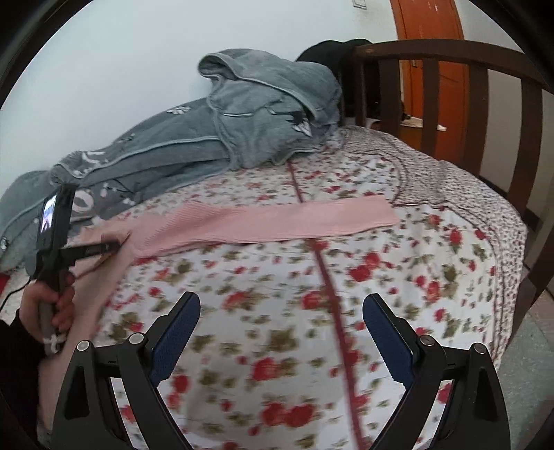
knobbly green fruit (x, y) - knobbly green fruit not visible
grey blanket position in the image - (194,149)
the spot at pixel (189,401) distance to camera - 11.8 centimetres
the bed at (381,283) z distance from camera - 17.6 centimetres
